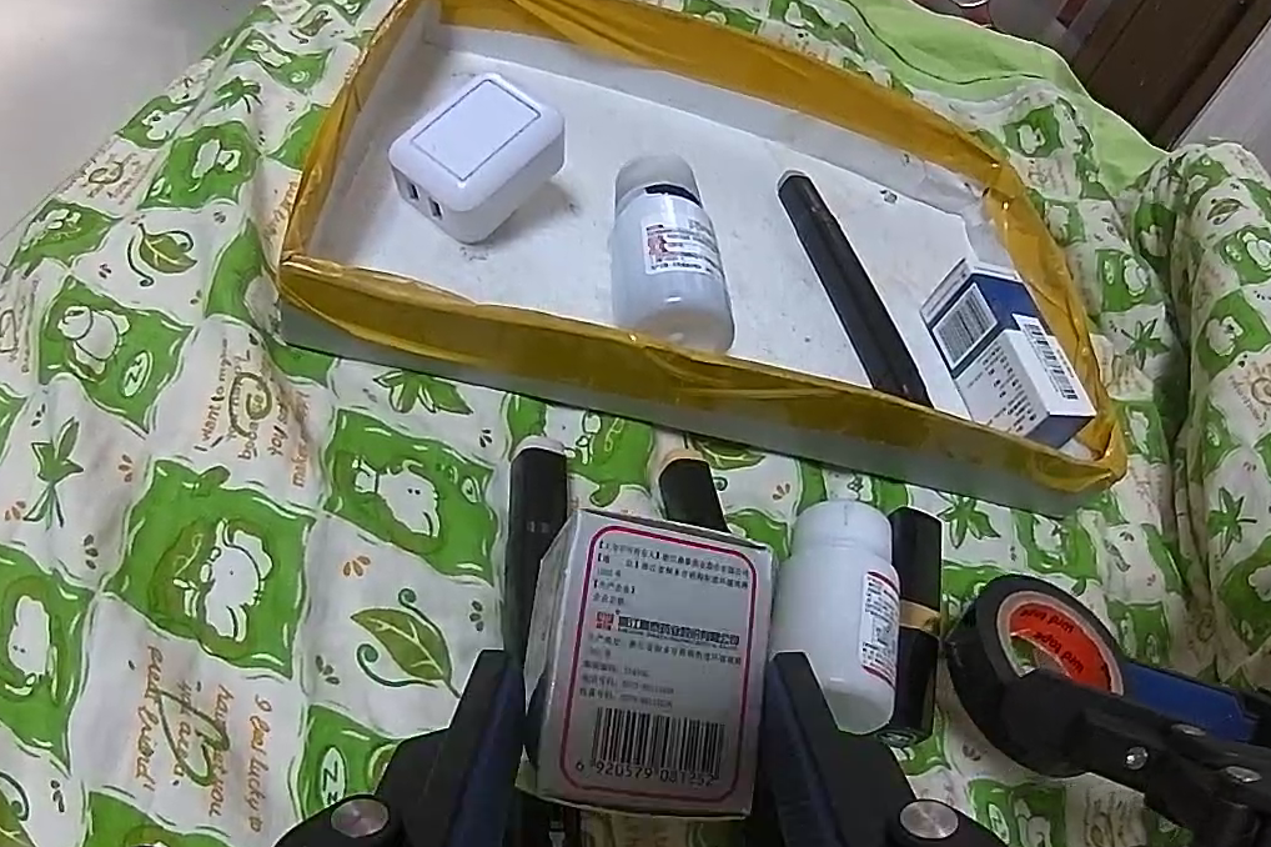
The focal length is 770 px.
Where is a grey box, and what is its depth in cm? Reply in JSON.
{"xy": [652, 672], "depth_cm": 11.4}
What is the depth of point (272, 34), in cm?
26.2
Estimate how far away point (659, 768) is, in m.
0.110
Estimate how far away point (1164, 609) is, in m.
0.269
